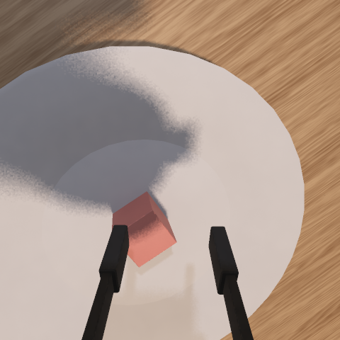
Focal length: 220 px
The depth of the cube at (144, 229) is 14.2 cm.
Between the cube at (144, 229) and the point at (129, 267), the distance is 6.3 cm.
Measured point to point, the plate at (91, 163) and the point at (286, 109) are 15.3 cm apart.
